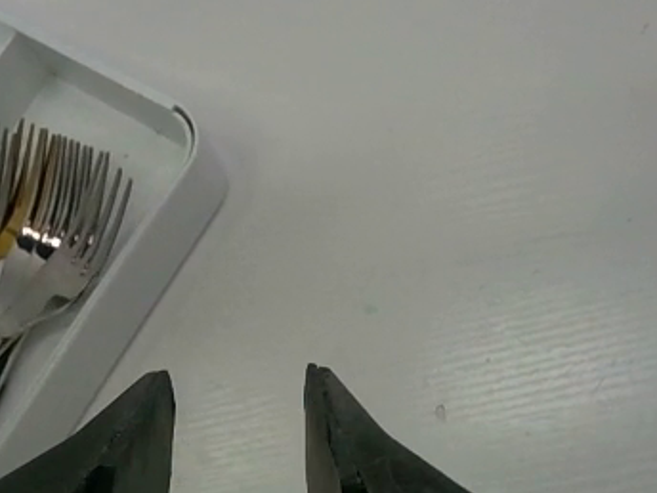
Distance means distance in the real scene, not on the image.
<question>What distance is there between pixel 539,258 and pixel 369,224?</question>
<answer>It comes to 6.4 centimetres.</answer>
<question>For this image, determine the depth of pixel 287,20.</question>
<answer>Around 32.8 centimetres.</answer>
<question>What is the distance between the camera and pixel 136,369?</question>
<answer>Roughly 29.1 centimetres from the viewpoint.</answer>
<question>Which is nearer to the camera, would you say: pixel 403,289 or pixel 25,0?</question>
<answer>Pixel 403,289 is closest.</answer>
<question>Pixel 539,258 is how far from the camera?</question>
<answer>I'd estimate 28.4 centimetres.</answer>
